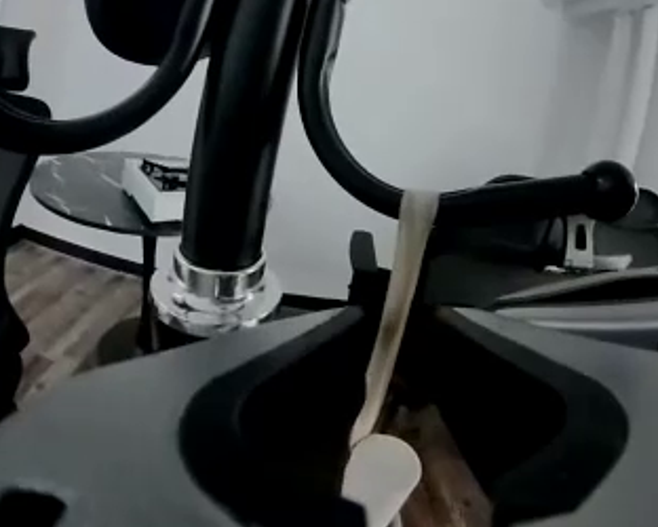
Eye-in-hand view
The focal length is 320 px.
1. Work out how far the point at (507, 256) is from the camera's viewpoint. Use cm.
I'd say 55 cm.
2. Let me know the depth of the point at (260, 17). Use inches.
It's roughly 3 in from the lens.
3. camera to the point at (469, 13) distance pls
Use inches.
Close to 44 in.
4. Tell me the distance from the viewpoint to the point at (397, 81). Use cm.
The depth is 130 cm.
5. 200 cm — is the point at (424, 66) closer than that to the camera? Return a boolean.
True
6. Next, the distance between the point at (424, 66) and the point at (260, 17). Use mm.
Straight line: 1531 mm.
